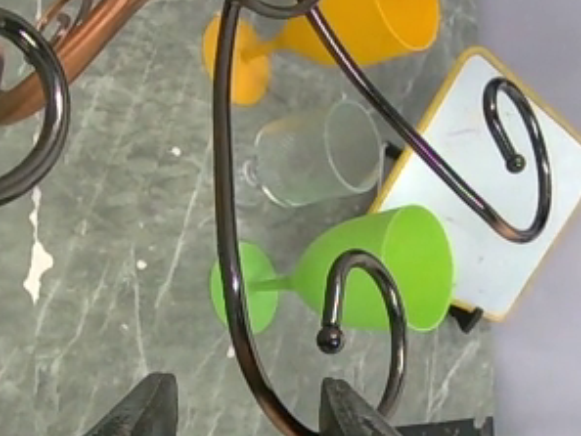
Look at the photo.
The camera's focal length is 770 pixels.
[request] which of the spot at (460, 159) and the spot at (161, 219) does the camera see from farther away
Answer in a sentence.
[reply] As for the spot at (460, 159) and the spot at (161, 219), the farther away is the spot at (460, 159).
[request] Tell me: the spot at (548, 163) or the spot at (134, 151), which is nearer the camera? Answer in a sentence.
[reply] In this photo, of the spot at (548, 163) and the spot at (134, 151), the one closer to the camera is the spot at (134, 151).
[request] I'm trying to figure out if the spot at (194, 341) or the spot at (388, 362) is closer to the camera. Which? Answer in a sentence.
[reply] Between the spot at (194, 341) and the spot at (388, 362), the one that comes first in depth is the spot at (194, 341).
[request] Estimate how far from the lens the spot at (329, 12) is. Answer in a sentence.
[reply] From where the picture was taken, the spot at (329, 12) is about 537 mm away.
